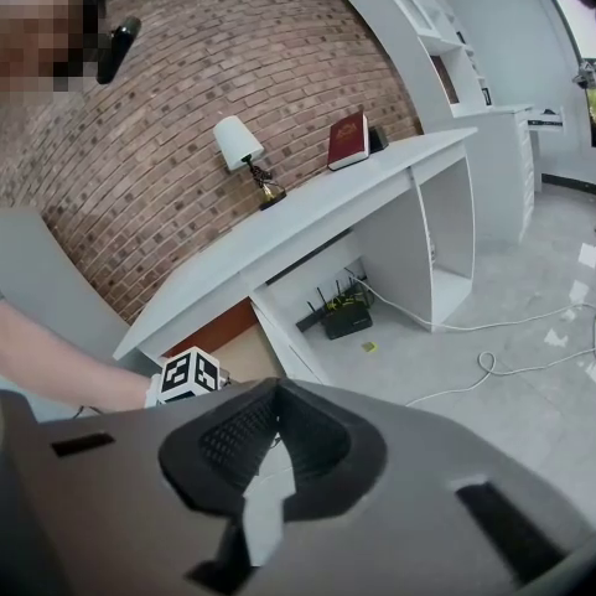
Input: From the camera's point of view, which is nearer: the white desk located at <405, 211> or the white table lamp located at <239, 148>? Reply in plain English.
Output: The white desk is nearer the lens.
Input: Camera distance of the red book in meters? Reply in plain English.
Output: It's roughly 0.542 meters from the lens.
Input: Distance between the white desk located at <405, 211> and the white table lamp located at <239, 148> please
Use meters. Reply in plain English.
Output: Around 0.600 meters, point to point.
